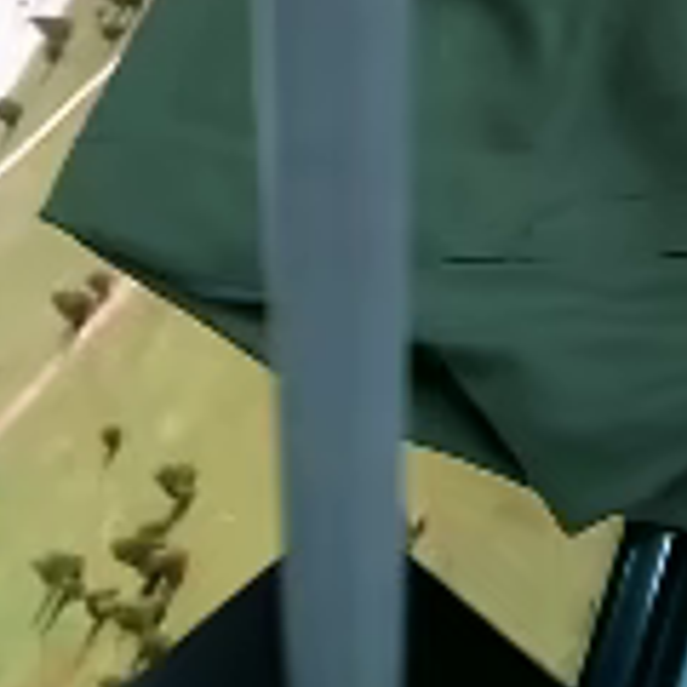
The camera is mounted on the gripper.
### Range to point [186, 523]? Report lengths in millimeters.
~416 mm

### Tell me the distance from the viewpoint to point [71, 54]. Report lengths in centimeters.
~43.4 cm

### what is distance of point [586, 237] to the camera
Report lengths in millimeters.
~433 mm

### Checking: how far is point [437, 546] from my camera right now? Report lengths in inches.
~16.7 in

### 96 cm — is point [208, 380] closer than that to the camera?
Yes

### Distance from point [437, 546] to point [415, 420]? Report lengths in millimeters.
~40 mm

